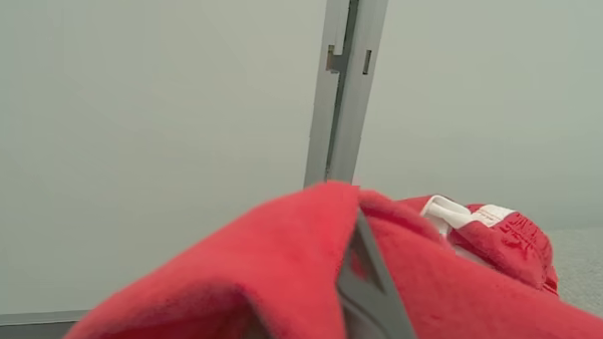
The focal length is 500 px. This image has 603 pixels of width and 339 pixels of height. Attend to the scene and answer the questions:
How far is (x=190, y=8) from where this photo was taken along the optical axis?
622 millimetres

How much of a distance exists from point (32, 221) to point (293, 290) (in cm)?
71.1

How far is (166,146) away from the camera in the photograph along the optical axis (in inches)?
27.04

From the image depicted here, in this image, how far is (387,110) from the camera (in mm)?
748

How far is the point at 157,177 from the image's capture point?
0.701 m

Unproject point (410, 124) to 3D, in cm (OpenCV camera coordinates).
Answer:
(17.2, -6.9, 76.8)

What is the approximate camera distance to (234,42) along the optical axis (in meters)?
0.653

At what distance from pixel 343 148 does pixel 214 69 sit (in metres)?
0.229

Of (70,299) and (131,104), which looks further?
(70,299)

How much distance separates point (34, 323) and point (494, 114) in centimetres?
79.1

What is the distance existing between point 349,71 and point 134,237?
1.306ft

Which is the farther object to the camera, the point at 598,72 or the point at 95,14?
the point at 598,72

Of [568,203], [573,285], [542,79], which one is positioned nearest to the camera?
[573,285]

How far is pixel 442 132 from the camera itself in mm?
785

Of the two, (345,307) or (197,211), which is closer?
(345,307)

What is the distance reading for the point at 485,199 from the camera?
2.811 ft

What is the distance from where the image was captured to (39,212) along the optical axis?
26.72 inches

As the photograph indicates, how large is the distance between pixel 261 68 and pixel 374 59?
6.51 inches

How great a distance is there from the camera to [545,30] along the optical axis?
750 mm

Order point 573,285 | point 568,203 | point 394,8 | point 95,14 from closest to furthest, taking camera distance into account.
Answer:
point 573,285 → point 95,14 → point 394,8 → point 568,203

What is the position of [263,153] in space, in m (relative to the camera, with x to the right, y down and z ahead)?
(-0.055, -0.022, 0.728)

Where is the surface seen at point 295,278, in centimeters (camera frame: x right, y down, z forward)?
(-0.1, 1.8, 8.1)
